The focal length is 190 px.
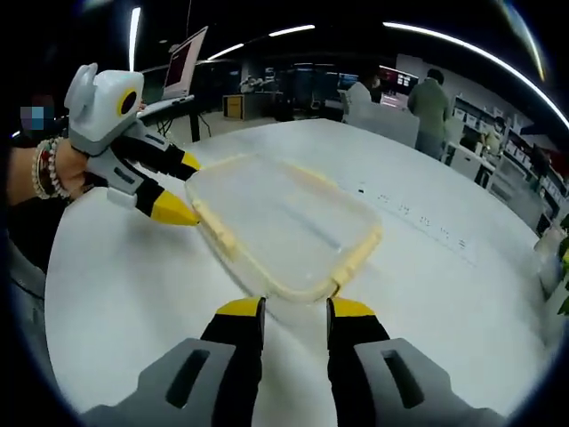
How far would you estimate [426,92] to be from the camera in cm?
128.5

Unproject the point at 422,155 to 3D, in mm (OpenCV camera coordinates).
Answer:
(560, -260, 630)

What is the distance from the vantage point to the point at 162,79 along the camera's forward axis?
9.625 feet

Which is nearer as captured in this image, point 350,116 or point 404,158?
point 404,158

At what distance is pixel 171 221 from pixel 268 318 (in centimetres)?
12.0

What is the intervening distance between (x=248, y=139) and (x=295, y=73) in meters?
4.855

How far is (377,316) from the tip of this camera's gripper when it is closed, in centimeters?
7.8

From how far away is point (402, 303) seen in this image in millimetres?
150

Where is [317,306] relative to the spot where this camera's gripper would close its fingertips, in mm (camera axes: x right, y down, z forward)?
(12, 24, 24)

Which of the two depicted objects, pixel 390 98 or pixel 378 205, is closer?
pixel 378 205

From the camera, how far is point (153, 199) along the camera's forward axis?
133 millimetres

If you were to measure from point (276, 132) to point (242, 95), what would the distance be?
4342 millimetres

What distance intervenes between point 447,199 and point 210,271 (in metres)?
0.494

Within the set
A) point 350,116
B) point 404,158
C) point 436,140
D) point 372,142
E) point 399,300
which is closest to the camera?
point 399,300

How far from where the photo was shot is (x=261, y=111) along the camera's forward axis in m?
4.450

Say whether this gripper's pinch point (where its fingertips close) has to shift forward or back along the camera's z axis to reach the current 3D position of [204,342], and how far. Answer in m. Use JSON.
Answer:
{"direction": "back", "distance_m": 0.070}

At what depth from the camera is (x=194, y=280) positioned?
0.521ft

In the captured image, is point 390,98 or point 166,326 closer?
point 166,326

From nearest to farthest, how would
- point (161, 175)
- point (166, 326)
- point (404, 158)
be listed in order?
point (166, 326), point (161, 175), point (404, 158)

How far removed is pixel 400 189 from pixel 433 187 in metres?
0.148

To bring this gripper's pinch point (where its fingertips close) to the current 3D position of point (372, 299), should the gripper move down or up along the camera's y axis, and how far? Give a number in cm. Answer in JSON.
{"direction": "down", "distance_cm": 2.5}

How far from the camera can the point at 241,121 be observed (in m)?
4.148

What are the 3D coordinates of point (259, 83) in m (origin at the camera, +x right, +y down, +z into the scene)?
(-0.915, -3.762, 4.301)

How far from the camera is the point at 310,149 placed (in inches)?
18.30

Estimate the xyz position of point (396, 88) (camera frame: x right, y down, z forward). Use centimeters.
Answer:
(164.1, -200.5, 210.6)

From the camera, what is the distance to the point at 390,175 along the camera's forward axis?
0.389 metres

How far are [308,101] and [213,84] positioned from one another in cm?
260.5
